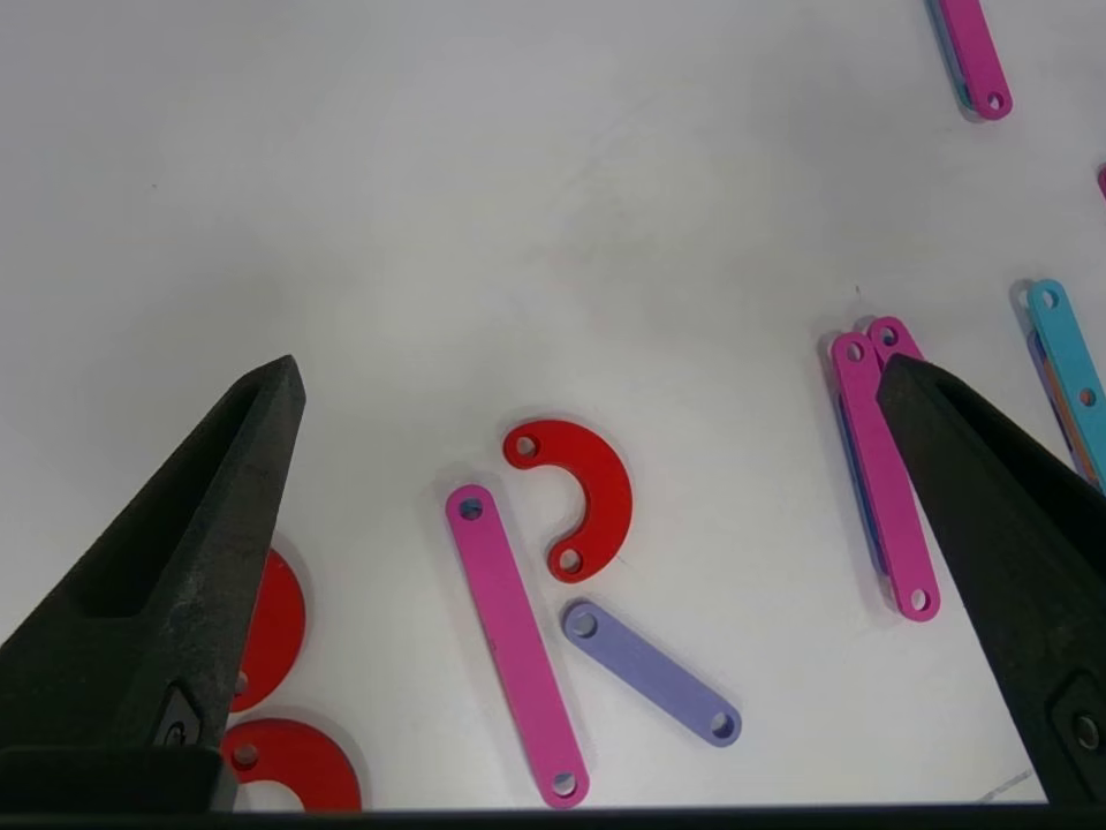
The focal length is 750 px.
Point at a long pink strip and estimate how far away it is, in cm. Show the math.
Location: (855, 361)
Edge pixels: (846, 335), (921, 620)
Apparent size = √((921 − 846)² + (620 − 335)²) = 295 px
Real size ≈ 12.9 cm
Distance = focal length × real size ÷ apparent size = 750 × 12.9 ÷ 295 = 32.8 cm
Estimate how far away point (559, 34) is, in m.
0.348
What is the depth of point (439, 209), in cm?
32.5
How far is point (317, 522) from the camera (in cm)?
29.6
